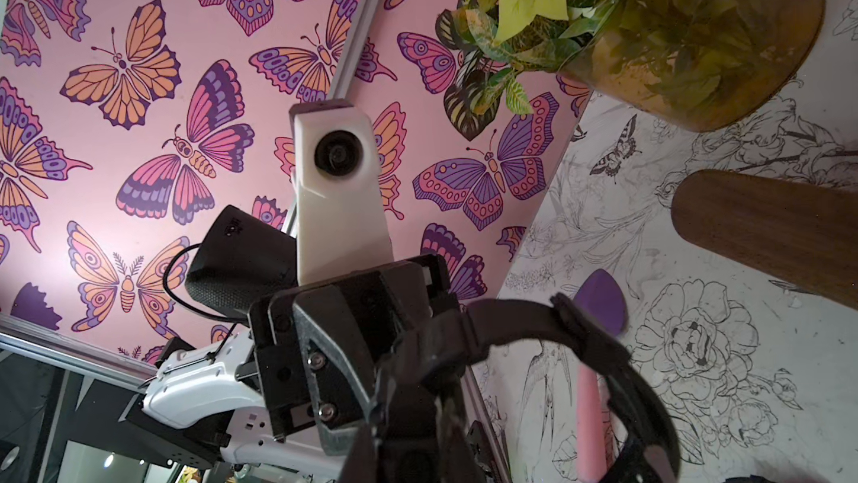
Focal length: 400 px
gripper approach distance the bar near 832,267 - 9.9 centimeters
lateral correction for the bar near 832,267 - Right
